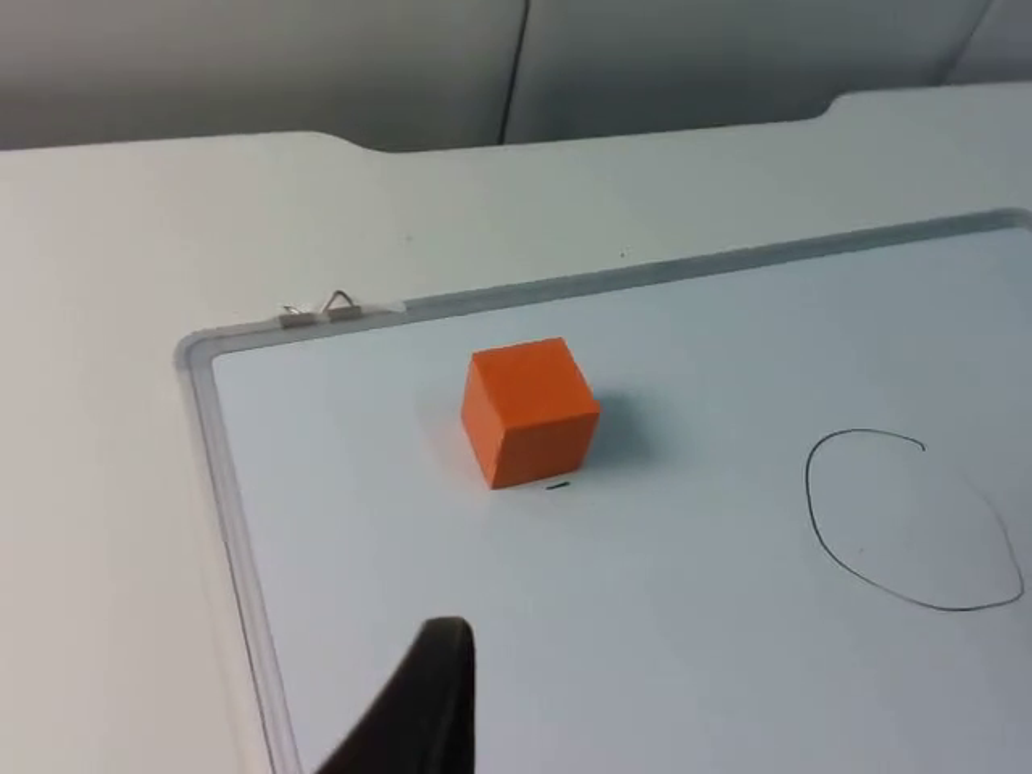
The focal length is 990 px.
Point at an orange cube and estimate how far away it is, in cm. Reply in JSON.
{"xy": [528, 403], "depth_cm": 46.3}
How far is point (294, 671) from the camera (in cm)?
42.0
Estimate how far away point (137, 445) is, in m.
0.485
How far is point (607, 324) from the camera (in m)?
0.581
